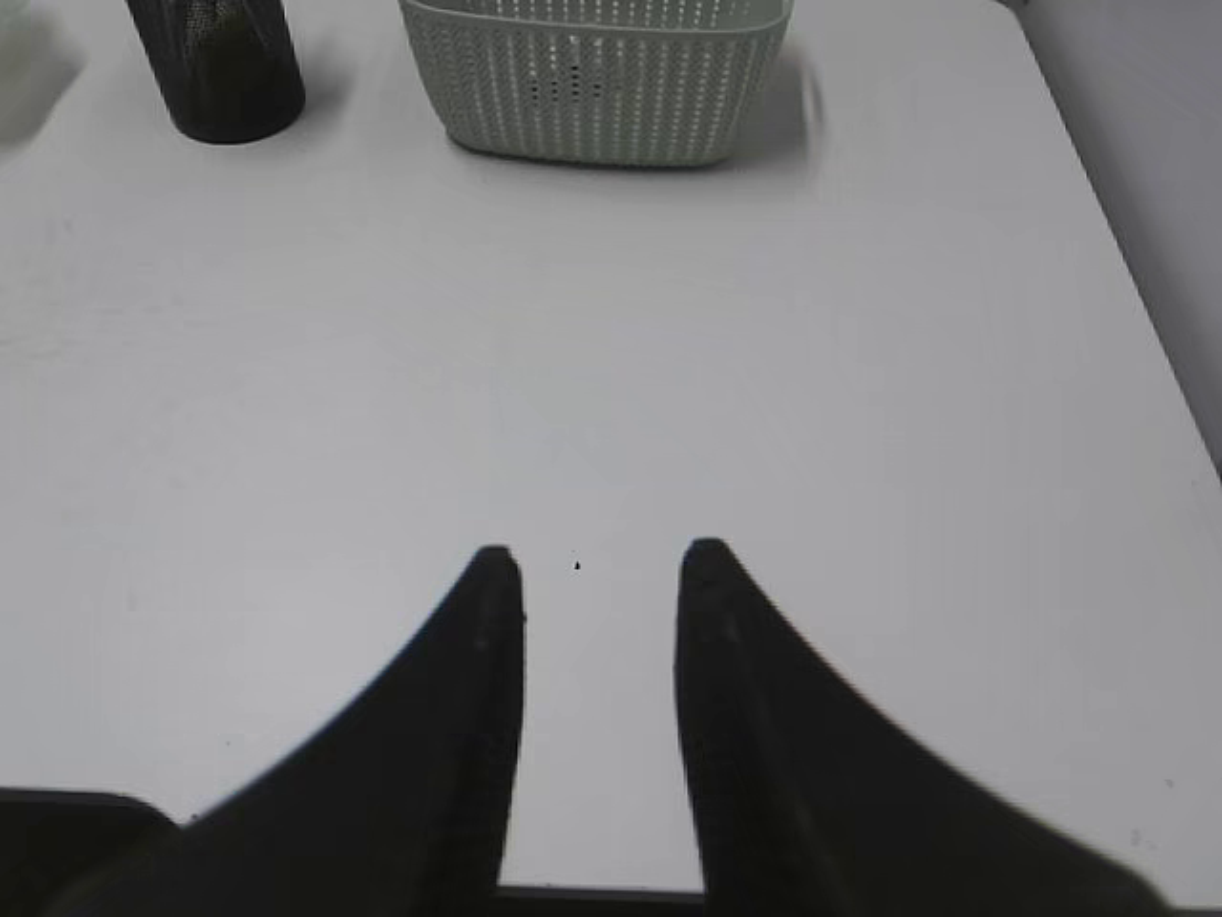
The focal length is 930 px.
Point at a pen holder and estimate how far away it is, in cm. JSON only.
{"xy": [220, 77], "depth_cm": 49.0}
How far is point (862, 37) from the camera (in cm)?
59.5
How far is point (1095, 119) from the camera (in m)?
0.547
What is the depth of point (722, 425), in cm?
40.7
